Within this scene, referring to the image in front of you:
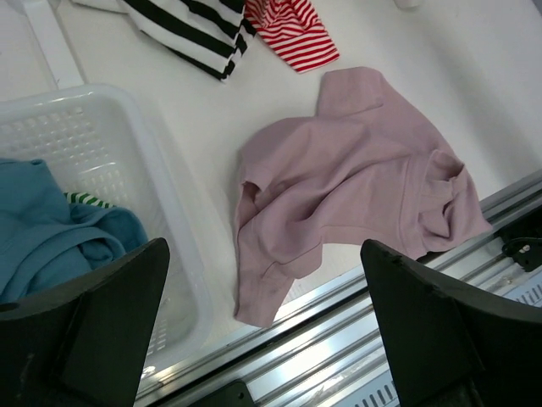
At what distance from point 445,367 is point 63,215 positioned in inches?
13.65

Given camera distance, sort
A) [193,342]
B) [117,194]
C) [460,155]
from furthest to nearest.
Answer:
[460,155]
[117,194]
[193,342]

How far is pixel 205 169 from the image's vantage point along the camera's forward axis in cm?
41.9

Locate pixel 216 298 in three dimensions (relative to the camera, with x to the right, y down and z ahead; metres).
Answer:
(-0.066, 0.107, 0.387)

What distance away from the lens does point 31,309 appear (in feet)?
0.235

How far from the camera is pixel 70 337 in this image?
0.249 ft

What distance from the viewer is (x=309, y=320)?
1.329 ft

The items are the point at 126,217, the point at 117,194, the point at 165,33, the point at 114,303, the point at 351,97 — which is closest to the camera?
the point at 114,303

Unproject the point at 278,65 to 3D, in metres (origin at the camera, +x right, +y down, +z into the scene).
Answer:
(0.009, -0.203, 0.474)

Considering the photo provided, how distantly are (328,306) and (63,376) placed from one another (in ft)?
1.210

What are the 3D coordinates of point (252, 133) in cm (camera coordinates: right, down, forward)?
(-2.6, -9.8, 44.3)

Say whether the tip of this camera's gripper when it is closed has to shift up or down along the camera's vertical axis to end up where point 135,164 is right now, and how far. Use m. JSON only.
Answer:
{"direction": "up", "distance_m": 0.063}

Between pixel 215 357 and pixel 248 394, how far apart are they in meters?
0.055

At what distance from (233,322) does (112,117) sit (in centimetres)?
25.8

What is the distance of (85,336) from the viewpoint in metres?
0.082

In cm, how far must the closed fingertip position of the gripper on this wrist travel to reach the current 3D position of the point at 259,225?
23.5

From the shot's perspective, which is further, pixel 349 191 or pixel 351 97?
pixel 351 97

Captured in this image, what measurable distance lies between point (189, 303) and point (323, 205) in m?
0.187

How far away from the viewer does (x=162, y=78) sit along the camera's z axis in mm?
436

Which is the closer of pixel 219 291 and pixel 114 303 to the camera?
pixel 114 303

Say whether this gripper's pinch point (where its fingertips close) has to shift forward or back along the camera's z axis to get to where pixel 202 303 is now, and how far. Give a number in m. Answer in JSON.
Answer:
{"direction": "forward", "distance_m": 0.135}

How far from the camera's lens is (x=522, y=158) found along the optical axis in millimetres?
521

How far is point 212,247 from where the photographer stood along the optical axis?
1.310ft

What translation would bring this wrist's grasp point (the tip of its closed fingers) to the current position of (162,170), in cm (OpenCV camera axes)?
(-10.0, -5.2, 15.6)

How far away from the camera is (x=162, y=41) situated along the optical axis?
0.425 m

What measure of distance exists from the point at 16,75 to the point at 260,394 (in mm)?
481

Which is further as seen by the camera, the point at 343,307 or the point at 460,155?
the point at 460,155
